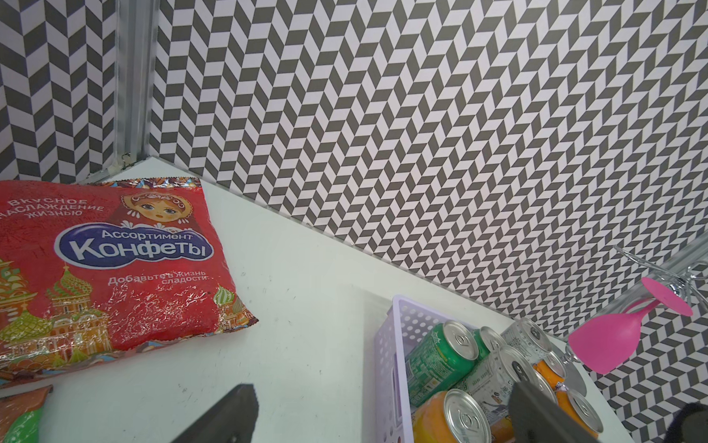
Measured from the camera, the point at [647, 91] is eighteen inches away.
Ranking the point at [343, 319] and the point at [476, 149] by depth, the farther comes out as the point at [476, 149].
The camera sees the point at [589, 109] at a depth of eighteen inches.
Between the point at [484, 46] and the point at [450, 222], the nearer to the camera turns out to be the point at [484, 46].
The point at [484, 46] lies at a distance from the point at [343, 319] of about eighteen inches.
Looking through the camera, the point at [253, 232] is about eighteen inches away.
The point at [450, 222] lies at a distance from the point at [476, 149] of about six inches.
